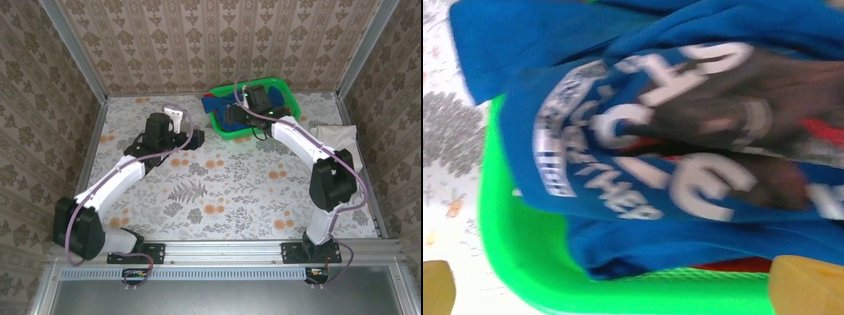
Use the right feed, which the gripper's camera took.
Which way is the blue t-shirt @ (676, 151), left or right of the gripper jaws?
Right.
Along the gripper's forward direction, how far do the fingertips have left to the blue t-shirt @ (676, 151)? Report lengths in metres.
Around 0.073 metres.
